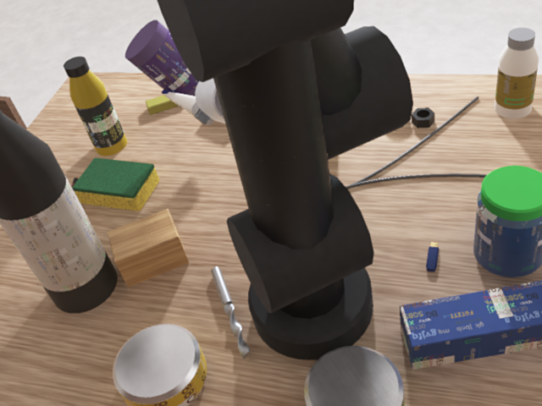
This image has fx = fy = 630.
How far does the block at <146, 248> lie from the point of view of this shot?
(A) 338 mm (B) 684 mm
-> B
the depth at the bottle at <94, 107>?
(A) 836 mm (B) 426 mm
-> A
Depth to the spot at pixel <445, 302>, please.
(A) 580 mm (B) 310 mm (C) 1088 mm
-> A
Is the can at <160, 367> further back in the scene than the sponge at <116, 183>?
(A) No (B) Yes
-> A
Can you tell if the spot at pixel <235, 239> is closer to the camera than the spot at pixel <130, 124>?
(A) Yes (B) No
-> A
